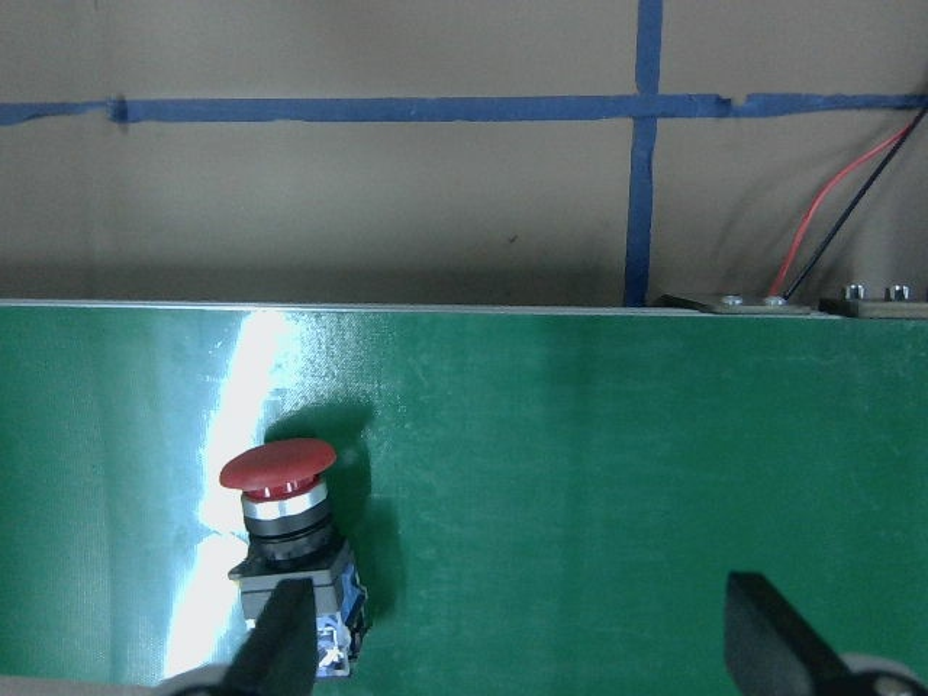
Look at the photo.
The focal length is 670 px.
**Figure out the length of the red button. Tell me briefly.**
Looks like 4 cm.

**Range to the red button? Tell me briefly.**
Somewhere near 23 cm.

